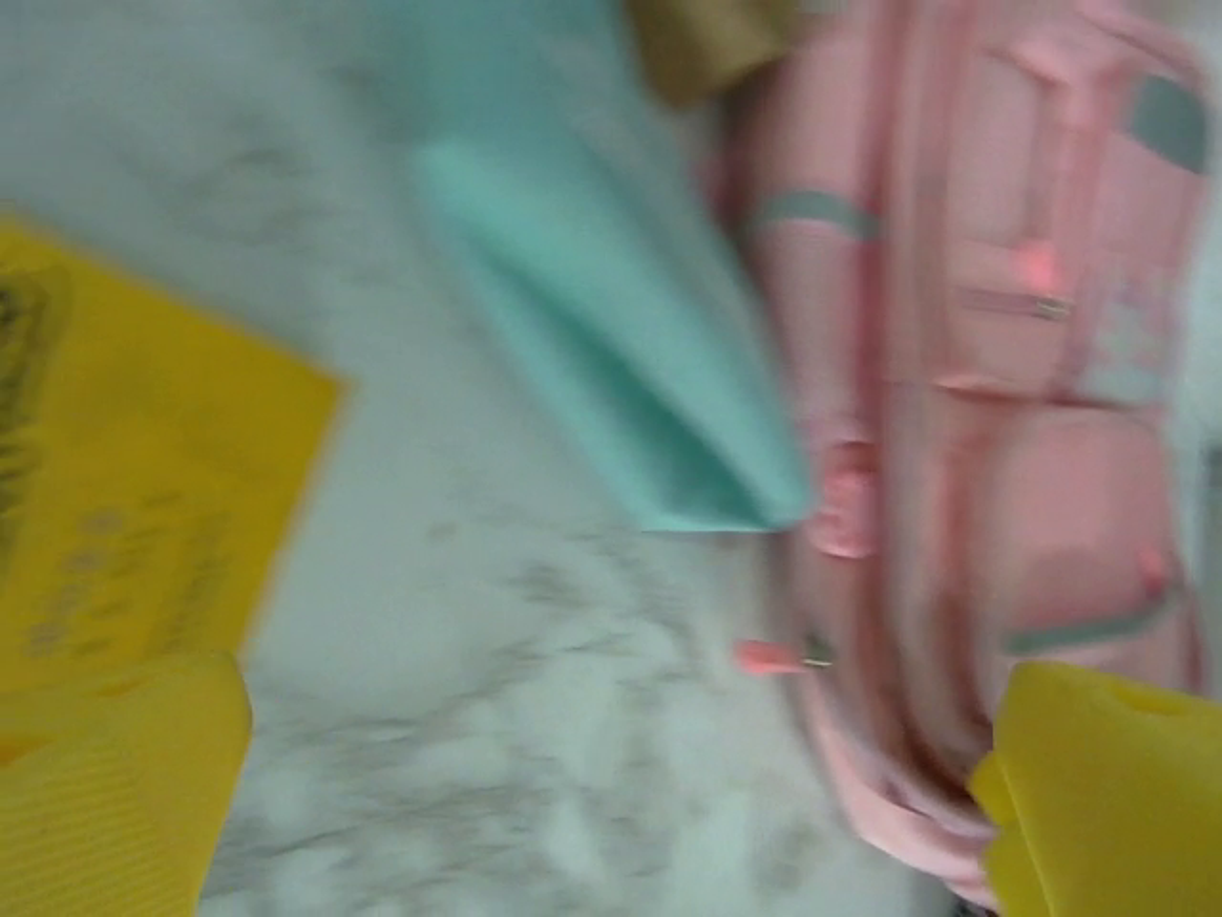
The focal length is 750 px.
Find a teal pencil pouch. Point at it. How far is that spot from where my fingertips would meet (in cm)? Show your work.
Where the fingertips would meet: pixel (615, 688), depth: about 9.5 cm
Teal pencil pouch: pixel (611, 344), depth: about 22.4 cm
Ahead = object depth - fingertip depth = 22.4 - 9.5 = 12.9 cm
Right of the fingertips: about 0.0 cm
Down from the fingertips: about -6.3 cm
Total distance = sqrt(ahead^2 + right^2 + down^2) = sqrt(12.9^2 + 0.0^2 + (-6.3)^2) = 14.4 cm
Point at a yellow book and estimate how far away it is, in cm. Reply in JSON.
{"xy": [134, 516], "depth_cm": 17.2}
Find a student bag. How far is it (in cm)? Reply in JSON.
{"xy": [993, 383], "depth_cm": 30.8}
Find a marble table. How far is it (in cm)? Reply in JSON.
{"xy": [535, 631], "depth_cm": 25.5}
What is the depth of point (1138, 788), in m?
0.07
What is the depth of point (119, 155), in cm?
18.7
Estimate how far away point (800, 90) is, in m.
0.27
